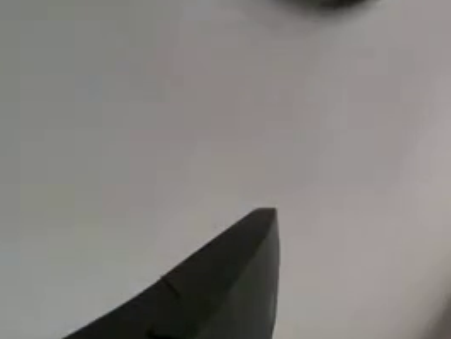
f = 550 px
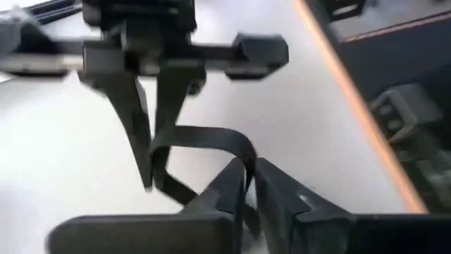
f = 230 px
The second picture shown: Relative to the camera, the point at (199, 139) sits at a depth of 11.4 centimetres.
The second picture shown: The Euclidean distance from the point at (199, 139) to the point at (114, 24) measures 8.4 centimetres.
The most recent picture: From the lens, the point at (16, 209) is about 29.0 centimetres away.
